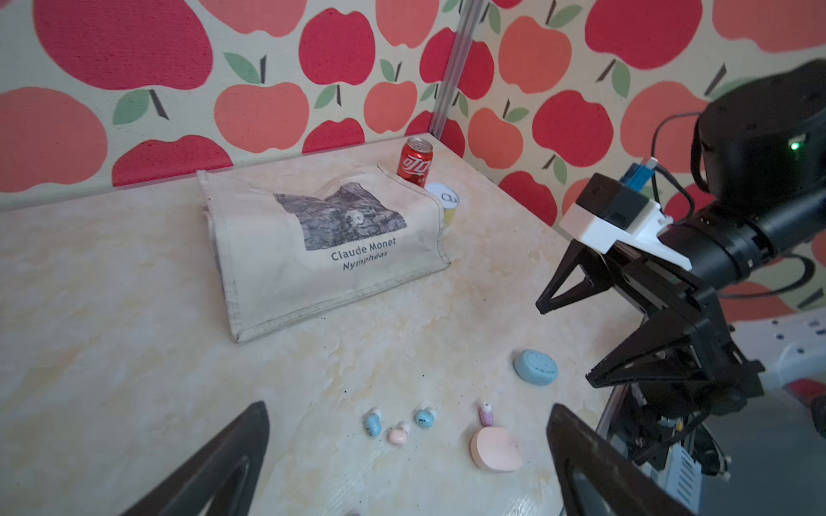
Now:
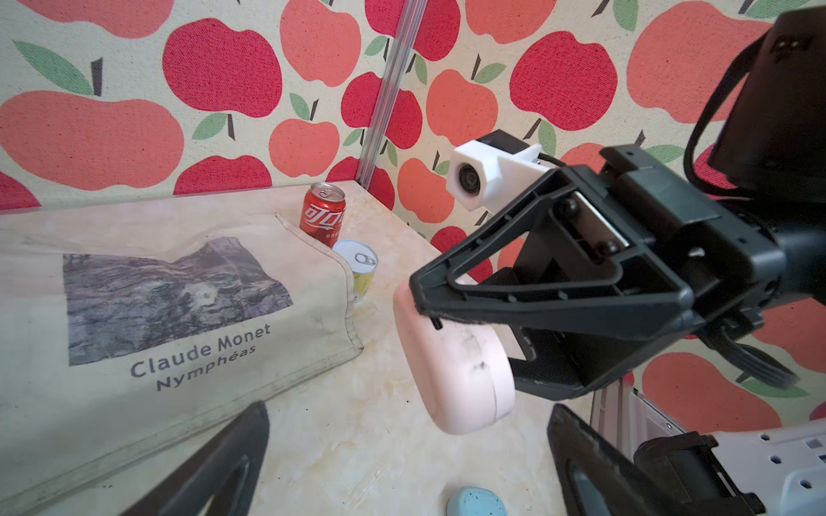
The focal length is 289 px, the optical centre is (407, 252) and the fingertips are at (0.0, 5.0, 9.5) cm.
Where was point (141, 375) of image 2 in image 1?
[336, 259]
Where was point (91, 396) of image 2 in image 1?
[317, 267]
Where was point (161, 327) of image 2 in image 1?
[340, 235]
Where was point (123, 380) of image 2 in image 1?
[329, 260]
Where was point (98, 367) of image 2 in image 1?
[317, 252]
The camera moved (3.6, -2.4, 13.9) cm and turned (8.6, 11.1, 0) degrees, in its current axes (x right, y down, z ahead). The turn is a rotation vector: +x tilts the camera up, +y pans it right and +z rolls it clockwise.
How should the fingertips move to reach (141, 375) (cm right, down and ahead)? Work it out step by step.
In image 1: (336, 259)
Lens distortion: small
With the camera's turn undone = (336, 259) rotated by (-8.6, -11.1, 0) degrees = (271, 305)
Disparity in x = 271 - 141 = 130 px
Pixels from centre = 271 - 407 = -136 px
Depth = (focal length * move right - pixels from centre * move ahead) / disparity = (289 * 3.6 - (-136) * 13.9) / 130 = (1040.4 - (-1890.4)) / 130 = 2930.8 / 130 = 22.5 cm
Right of the camera ~ -20.7 cm
Down from the camera ~ 9.0 cm
From the fingertips = (right, down, depth) - fingertips = (-20.7, 9.0, 22.5) - (0.0, 5.0, 9.5) = (-20.7, 4.0, 13.0) cm
Between the fingers? no
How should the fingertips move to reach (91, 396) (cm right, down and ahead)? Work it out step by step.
In image 1: (317, 267)
Lens distortion: small
With the camera's turn undone = (317, 267) rotated by (-8.6, -11.1, 0) degrees = (248, 315)
Disparity in x = 248 - 91 = 157 px
Pixels from centre = 248 - 407 = -159 px
Depth = (focal length * move right - pixels from centre * move ahead) / disparity = (289 * 3.6 - (-159) * 13.9) / 157 = (1040.4 - (-2210.1)) / 157 = 3250.5 / 157 = 20.7 cm
Right of the camera ~ -22.7 cm
Down from the camera ~ 9.7 cm
From the fingertips = (right, down, depth) - fingertips = (-22.7, 9.7, 20.7) - (0.0, 5.0, 9.5) = (-22.7, 4.7, 11.2) cm
Between the fingers? no
